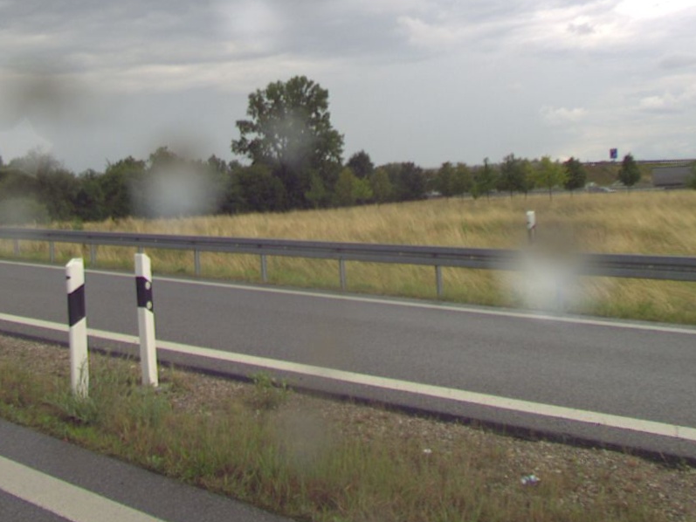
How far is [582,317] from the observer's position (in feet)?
38.6

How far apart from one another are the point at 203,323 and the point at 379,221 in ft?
109

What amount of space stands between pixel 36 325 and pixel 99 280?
6.43m

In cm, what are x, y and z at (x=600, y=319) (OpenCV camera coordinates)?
(306, 69, 1126)

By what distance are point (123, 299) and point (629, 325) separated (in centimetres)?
708

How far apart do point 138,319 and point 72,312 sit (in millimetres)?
1170

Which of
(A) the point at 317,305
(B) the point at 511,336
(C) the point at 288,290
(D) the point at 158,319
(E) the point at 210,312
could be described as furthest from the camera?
(C) the point at 288,290

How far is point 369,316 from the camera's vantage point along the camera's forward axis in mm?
11469

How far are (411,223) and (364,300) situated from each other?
1149 inches

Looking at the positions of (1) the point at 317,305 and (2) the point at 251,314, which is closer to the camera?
(2) the point at 251,314

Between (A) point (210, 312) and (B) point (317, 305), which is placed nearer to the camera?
(A) point (210, 312)

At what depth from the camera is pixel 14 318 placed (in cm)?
1058

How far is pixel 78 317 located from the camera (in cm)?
1079

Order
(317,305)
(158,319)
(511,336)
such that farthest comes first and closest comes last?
(317,305) → (158,319) → (511,336)

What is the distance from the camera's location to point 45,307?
11869 mm

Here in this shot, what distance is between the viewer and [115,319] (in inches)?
424

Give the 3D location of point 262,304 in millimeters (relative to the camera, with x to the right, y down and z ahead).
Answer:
(-1259, 609, 12711)

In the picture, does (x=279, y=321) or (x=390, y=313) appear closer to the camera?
(x=279, y=321)

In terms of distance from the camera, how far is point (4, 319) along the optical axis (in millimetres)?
10584

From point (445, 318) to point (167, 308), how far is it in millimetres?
3764

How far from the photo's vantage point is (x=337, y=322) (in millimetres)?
10577

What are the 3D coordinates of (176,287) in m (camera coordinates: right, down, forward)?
(-2.99, 0.46, 15.02)

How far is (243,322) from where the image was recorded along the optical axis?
10.6 m
